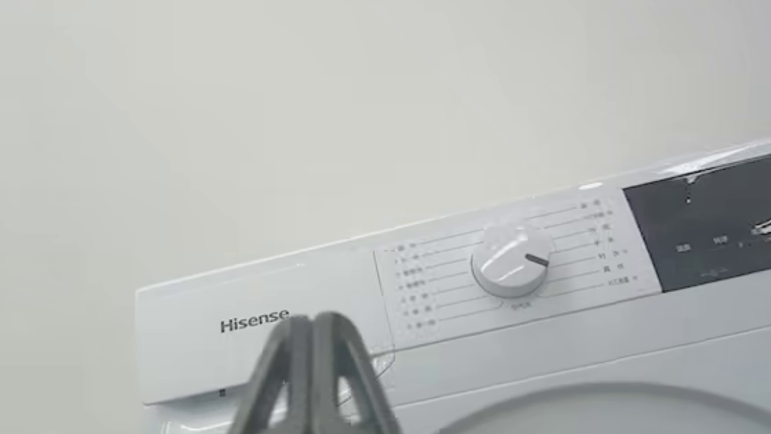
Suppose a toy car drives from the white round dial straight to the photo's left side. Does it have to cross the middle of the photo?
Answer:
yes
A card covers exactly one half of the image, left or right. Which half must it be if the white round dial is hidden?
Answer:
right
